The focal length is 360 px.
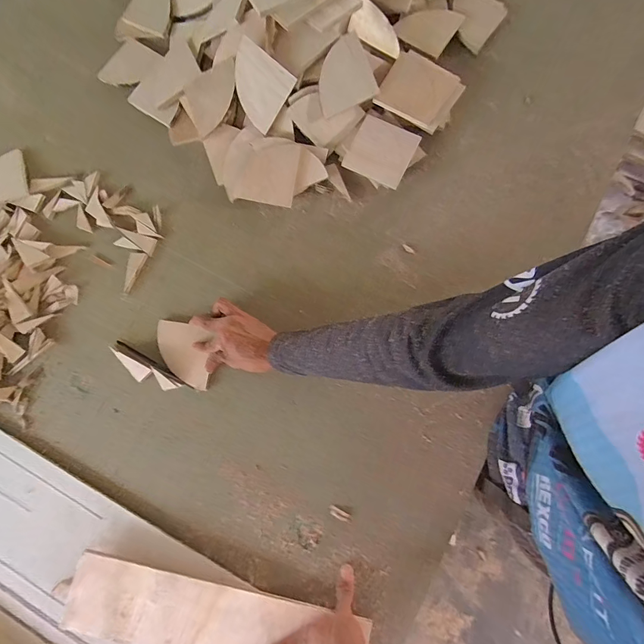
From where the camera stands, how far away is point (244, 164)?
604 mm

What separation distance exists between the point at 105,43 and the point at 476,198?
0.742 meters

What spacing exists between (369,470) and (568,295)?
40.4 centimetres

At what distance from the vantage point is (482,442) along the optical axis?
55.4 cm

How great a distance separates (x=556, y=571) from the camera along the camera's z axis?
35.6cm

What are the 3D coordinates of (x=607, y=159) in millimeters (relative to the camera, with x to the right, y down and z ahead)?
(476, -271, 606)

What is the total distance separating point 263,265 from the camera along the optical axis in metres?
0.622

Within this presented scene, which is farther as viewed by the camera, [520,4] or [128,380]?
[520,4]

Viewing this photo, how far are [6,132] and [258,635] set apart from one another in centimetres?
93.1

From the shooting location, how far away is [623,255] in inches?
8.91

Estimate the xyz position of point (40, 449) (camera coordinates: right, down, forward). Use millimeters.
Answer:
(-437, 197, 565)

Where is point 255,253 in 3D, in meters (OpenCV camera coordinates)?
(-0.115, -0.118, 0.626)

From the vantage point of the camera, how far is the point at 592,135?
0.628 m

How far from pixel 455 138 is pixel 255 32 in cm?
36.4

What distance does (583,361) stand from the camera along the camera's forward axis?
0.259 meters

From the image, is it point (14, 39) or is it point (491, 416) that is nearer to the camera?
point (491, 416)

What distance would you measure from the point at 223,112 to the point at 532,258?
55.8cm

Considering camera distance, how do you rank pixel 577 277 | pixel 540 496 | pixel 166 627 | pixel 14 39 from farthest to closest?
1. pixel 14 39
2. pixel 166 627
3. pixel 540 496
4. pixel 577 277

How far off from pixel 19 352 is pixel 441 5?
92.7 centimetres

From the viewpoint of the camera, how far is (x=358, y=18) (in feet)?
1.990

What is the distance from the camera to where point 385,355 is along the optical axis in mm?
403

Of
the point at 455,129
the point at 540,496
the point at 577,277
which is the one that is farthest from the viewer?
the point at 455,129

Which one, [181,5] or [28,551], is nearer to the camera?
[28,551]
